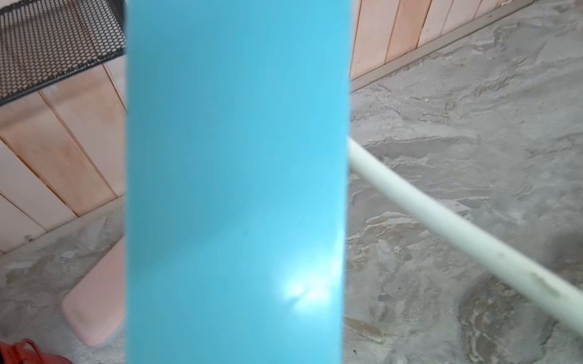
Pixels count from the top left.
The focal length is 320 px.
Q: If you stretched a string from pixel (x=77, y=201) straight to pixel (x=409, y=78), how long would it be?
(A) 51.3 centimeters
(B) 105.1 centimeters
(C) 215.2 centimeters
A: A
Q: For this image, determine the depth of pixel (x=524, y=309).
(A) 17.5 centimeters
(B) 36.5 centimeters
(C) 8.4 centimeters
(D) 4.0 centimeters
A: B
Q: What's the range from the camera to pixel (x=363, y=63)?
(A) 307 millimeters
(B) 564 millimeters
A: B
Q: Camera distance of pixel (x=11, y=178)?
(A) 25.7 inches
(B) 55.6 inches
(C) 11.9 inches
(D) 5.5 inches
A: C
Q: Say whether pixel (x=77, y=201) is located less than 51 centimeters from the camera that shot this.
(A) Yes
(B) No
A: A
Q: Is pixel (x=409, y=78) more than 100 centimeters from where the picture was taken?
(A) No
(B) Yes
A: A
